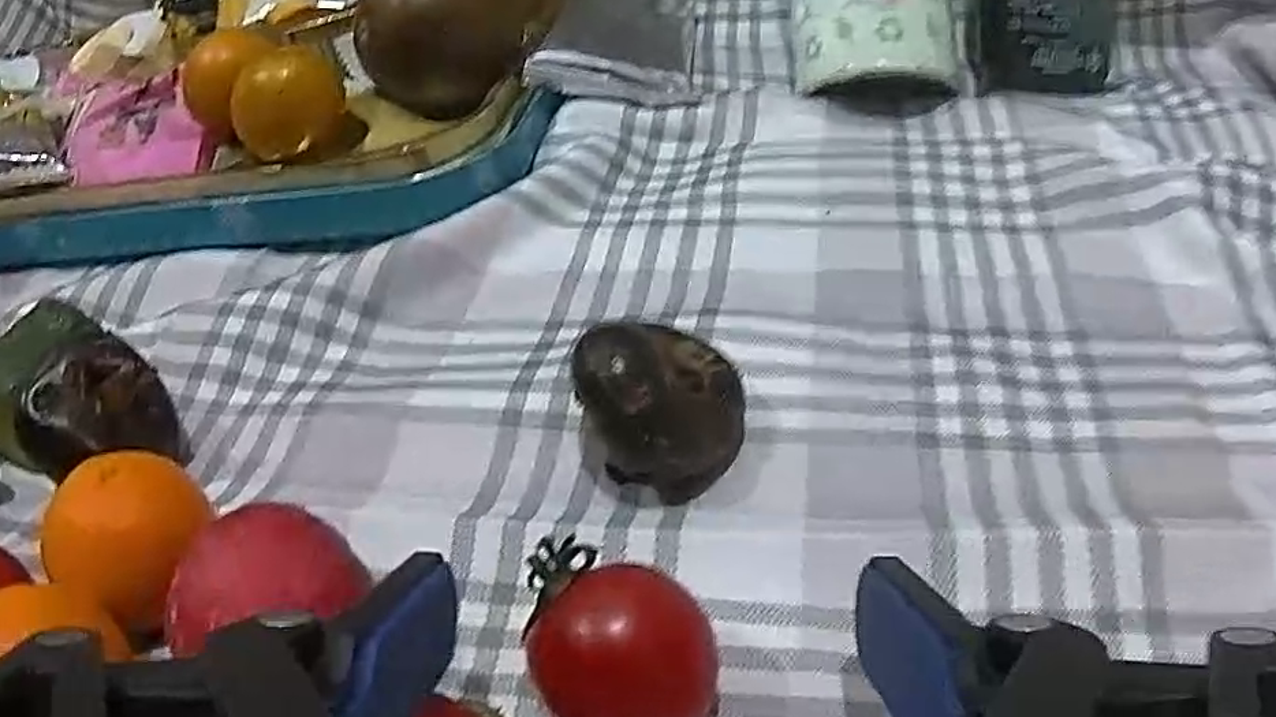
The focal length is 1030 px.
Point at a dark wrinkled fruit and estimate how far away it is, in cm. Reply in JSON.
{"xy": [660, 394], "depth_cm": 21.1}
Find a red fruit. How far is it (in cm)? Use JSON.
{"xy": [267, 553], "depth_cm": 17.1}
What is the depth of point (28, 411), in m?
0.214
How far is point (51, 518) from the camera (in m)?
0.185
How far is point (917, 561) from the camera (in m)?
0.197
